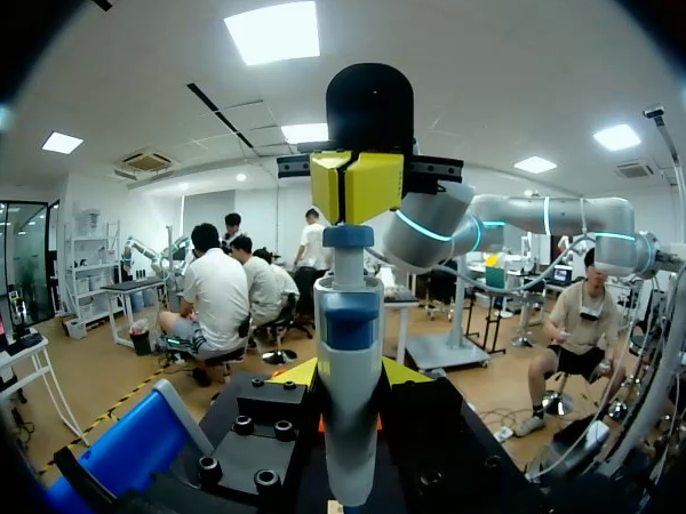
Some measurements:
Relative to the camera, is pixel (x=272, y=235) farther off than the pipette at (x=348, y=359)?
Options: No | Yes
Yes
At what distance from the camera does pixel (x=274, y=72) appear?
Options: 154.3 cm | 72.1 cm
154.3 cm
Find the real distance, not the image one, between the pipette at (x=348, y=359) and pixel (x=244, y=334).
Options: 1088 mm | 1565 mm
1565 mm
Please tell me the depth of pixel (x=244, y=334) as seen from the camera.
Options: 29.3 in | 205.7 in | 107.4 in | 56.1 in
56.1 in
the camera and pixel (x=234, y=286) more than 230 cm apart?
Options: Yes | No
No
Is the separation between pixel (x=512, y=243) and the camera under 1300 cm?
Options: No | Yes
Yes
